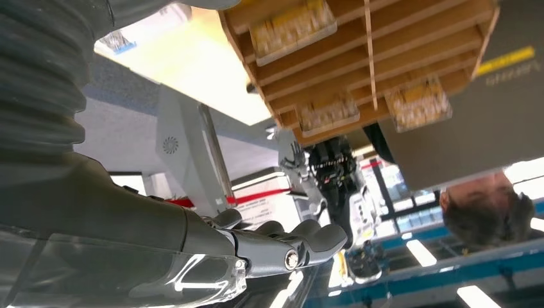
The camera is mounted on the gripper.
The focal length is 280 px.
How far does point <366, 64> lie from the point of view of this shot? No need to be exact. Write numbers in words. ten inches
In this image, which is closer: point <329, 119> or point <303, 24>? point <303, 24>
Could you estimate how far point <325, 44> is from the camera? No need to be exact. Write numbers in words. nine inches
